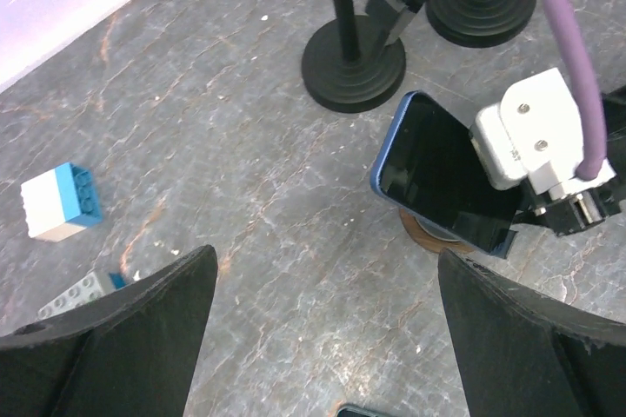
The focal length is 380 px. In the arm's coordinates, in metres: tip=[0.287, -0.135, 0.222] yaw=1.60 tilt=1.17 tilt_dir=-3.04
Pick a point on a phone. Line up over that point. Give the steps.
Phone: at (429, 174)
Spot straight below the gripper: (369, 292)
Error right in the image ≈ 0.049 m
Error up in the image ≈ 0.063 m
Image right, in the arm's axes = (cos(yaw), sin(yaw)) = (cos(1.60), sin(1.60)) = (-0.029, 1.000)
Image up, in the arm's axes = (-sin(yaw), cos(yaw)) = (-1.000, -0.029)
Move = error right × image right + error up × image up = 0.049 × (-0.029, 1.000) + 0.063 × (-1.000, -0.029) = (-0.064, 0.047) m
New position = tip + move = (0.287, -0.135) + (-0.064, 0.047) = (0.223, -0.088) m
Length of the move = √((-0.064)² + 0.047²) = 0.079 m
Lined up already (within 0.02 m)? 0.079 ≥ 0.02, so no
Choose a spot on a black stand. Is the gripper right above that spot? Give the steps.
Black stand: at (354, 67)
Spot straight below the gripper: (369, 292)
Error right in the image ≈ -0.005 m
Error up in the image ≈ 0.226 m
Image right, in the arm's axes = (cos(yaw), sin(yaw)) = (cos(1.60), sin(1.60)) = (-0.029, 1.000)
Image up, in the arm's axes = (-sin(yaw), cos(yaw)) = (-1.000, -0.029)
Move = error right × image right + error up × image up = -0.005 × (-0.029, 1.000) + 0.226 × (-1.000, -0.029) = (-0.226, -0.012) m
New position = tip + move = (0.287, -0.135) + (-0.226, -0.012) = (0.061, -0.147) m
Length of the move = √((-0.226)² + (-0.012)²) = 0.226 m
Lined up (within 0.02 m)? 0.226 ≥ 0.02, so no
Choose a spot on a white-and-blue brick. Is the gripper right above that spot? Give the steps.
White-and-blue brick: at (60, 195)
Spot straight below the gripper: (369, 292)
Error right in the image ≈ -0.313 m
Error up in the image ≈ 0.101 m
Image right, in the arm's axes = (cos(yaw), sin(yaw)) = (cos(1.60), sin(1.60)) = (-0.029, 1.000)
Image up, in the arm's axes = (-sin(yaw), cos(yaw)) = (-1.000, -0.029)
Move = error right × image right + error up × image up = -0.313 × (-0.029, 1.000) + 0.101 × (-1.000, -0.029) = (-0.092, -0.316) m
New position = tip + move = (0.287, -0.135) + (-0.092, -0.316) = (0.195, -0.451) m
Length of the move = √((-0.092)² + (-0.316)²) = 0.329 m
Lined up (within 0.02 m)? 0.329 ≥ 0.02, so no
